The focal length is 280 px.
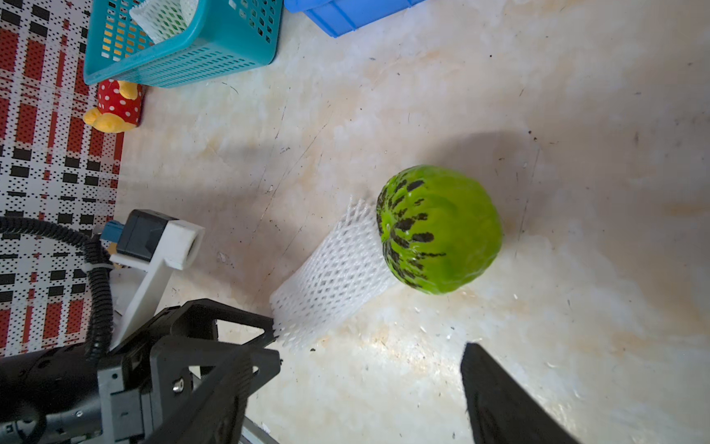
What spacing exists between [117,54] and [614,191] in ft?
2.080

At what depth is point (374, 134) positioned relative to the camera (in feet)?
0.815

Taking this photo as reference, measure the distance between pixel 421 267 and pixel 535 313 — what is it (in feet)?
0.291

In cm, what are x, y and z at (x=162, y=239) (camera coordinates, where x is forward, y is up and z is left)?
(19.5, -1.1, 13.7)

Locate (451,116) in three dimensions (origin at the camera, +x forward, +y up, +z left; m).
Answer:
(0.212, 0.077, -0.075)

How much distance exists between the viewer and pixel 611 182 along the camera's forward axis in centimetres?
16.2

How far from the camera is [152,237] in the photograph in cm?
19.5

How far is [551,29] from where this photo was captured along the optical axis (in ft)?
0.588

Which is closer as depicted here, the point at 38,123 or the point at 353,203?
the point at 353,203

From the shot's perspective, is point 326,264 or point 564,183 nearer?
point 564,183

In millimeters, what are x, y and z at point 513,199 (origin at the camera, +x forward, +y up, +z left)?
(189, 15, -107)

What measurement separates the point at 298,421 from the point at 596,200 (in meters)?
0.302

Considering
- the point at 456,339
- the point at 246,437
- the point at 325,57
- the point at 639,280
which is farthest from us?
the point at 246,437

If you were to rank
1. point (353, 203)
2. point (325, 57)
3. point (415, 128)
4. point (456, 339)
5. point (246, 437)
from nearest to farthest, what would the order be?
point (456, 339) < point (415, 128) < point (353, 203) < point (325, 57) < point (246, 437)

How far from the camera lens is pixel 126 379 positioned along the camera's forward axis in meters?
0.169

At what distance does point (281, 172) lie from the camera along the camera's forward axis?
31.2cm

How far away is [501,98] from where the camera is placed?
19.4 cm

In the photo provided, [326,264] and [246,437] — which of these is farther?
[246,437]

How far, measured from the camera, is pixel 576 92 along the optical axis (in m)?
0.172

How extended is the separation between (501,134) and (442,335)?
5.57 inches

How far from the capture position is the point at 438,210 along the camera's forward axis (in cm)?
14.6

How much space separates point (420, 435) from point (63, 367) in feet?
0.824

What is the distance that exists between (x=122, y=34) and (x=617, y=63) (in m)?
0.618
